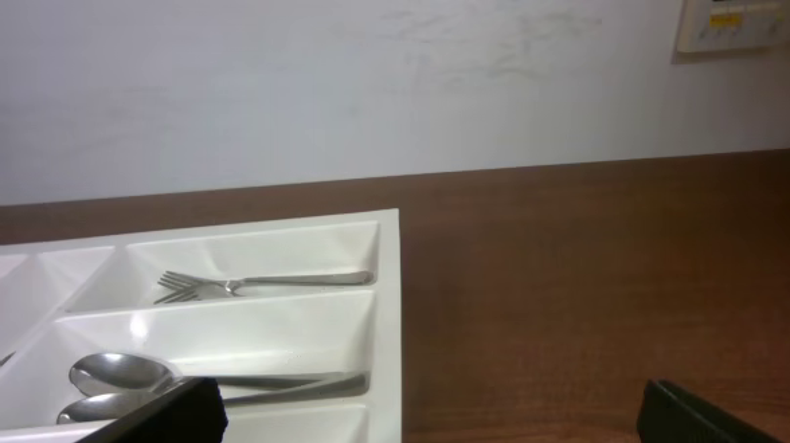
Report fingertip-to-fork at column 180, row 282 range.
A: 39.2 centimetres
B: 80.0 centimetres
A: 39.2 centimetres
